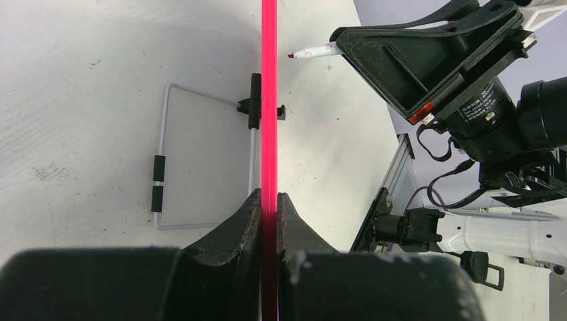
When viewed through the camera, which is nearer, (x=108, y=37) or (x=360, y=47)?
(x=360, y=47)

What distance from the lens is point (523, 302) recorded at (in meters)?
2.037

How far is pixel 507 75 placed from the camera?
1.931 feet

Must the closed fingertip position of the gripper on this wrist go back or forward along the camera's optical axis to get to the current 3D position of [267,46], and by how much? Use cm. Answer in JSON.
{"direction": "back", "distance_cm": 3.2}

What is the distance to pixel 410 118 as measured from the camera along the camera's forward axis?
0.230 meters

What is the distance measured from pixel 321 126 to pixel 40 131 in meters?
0.395

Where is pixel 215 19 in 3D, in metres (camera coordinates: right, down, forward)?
(-0.081, -0.177, 0.351)

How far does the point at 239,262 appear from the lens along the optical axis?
0.211 ft

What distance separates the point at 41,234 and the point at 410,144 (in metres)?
0.846

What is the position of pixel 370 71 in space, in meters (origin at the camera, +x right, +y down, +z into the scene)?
(0.068, -0.071, 0.220)

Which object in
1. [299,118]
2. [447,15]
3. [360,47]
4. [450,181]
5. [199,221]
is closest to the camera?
[360,47]

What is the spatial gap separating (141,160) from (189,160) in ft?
0.174

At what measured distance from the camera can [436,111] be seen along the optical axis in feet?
0.731

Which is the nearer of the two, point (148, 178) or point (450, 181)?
point (148, 178)

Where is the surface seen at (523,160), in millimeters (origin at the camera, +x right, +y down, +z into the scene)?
(227, -4, 268)

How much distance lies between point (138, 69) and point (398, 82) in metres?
0.242

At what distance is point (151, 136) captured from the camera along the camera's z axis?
29.3cm

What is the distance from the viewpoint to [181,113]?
12.53 inches

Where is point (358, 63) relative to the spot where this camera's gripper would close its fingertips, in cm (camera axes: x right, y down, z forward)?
(6.2, -9.2, 6.5)

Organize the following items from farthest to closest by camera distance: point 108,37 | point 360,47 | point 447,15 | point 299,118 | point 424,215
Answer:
point 424,215 > point 299,118 > point 108,37 > point 447,15 > point 360,47

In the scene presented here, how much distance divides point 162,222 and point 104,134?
0.103 m

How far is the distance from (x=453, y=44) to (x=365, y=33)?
2.55 inches

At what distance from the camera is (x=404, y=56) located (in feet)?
0.703

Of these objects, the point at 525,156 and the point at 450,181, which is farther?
the point at 450,181

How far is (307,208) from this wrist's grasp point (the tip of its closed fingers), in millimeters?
344

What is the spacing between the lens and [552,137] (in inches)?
8.97

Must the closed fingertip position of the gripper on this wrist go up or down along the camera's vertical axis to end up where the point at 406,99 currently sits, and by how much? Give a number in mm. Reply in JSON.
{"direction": "up", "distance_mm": 68}
